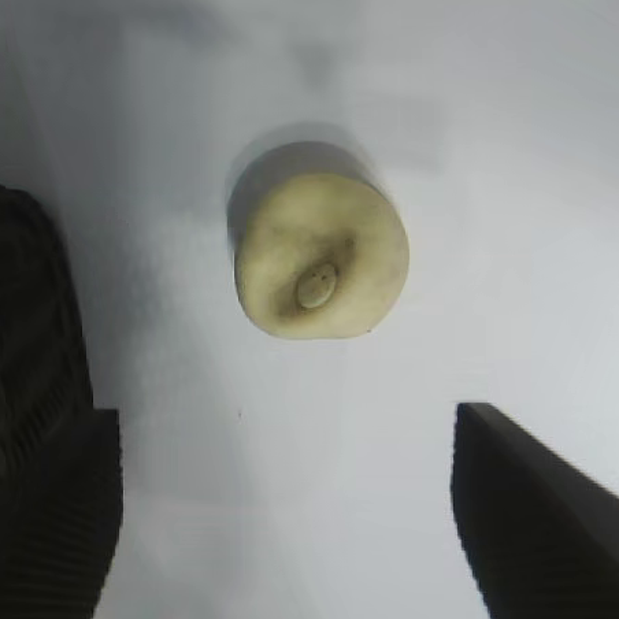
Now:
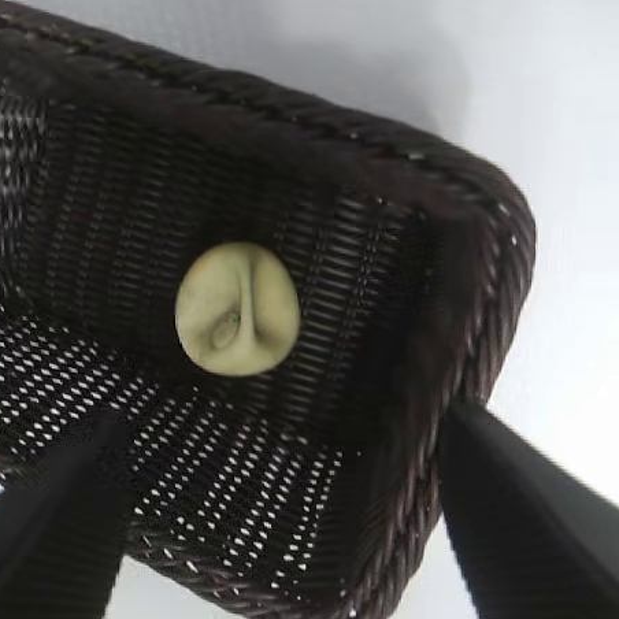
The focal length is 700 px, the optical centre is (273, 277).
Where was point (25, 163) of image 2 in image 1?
out of view
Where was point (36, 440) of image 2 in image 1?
out of view
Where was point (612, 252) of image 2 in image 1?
[210, 173]
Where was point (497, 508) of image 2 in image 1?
on the gripper
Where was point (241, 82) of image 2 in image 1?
out of view
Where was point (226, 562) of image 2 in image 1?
out of view
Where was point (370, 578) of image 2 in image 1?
out of view
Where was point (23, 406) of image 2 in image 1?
out of view
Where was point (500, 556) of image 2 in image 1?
on the gripper
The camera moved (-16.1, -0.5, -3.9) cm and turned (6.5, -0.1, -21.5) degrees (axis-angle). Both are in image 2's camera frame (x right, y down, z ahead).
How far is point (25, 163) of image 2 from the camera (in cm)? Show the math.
Same point in image 1: out of view, so can't triangulate
Depth ~ 38.6 cm
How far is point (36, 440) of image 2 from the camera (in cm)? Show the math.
Same point in image 1: out of view, so can't triangulate
Depth ~ 32.1 cm
